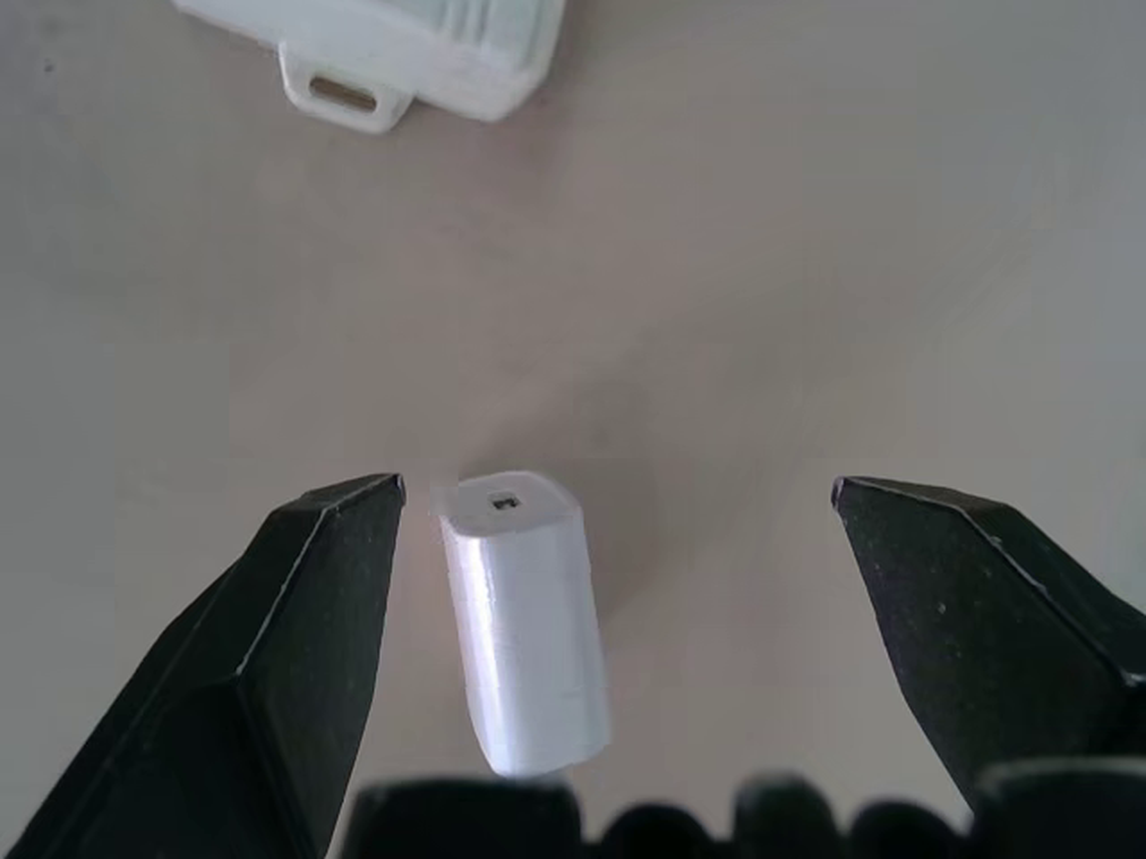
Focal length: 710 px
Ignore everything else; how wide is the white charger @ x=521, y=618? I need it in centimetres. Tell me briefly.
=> To fit around the white charger @ x=521, y=618, the fingers should spread 2.5 centimetres.
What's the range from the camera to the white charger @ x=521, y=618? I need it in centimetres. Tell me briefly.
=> Along the camera's viewing axis, the white charger @ x=521, y=618 is 12.1 centimetres out.
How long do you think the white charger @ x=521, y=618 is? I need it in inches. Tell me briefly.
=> The longest visible dimension of the white charger @ x=521, y=618 is 2.2 inches.
